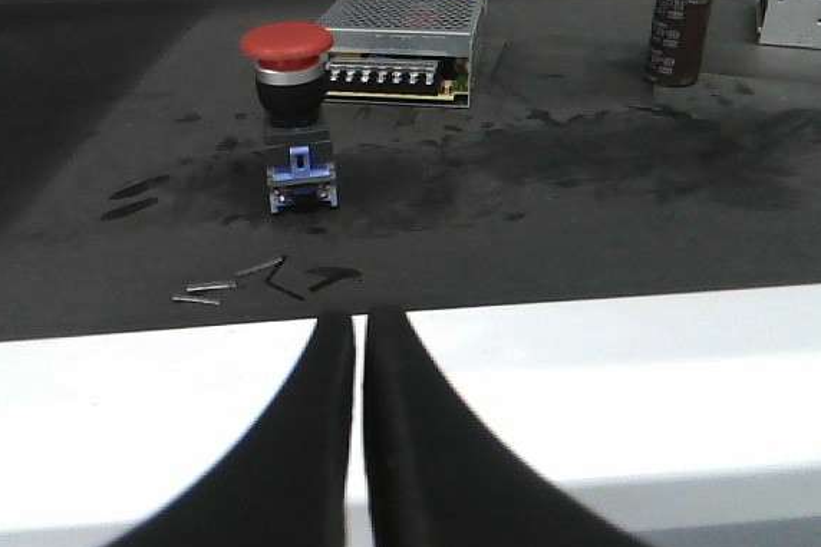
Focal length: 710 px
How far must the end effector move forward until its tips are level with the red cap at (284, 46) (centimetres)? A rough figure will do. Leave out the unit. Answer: 18
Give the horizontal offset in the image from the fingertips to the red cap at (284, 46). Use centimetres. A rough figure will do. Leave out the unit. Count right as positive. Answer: -3
